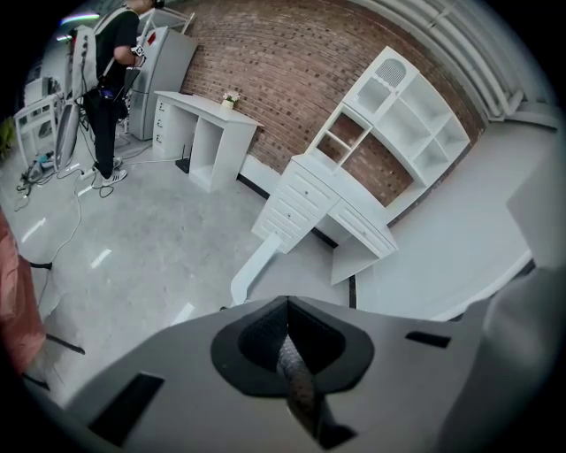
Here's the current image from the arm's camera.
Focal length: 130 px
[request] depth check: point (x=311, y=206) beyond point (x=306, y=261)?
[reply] no
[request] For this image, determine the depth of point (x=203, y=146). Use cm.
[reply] 105.9
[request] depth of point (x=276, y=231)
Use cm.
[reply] 108.9
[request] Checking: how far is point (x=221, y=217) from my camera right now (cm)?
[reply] 111.3
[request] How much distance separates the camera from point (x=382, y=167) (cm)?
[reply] 106.6
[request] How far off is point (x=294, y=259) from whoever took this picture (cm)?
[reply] 124.3
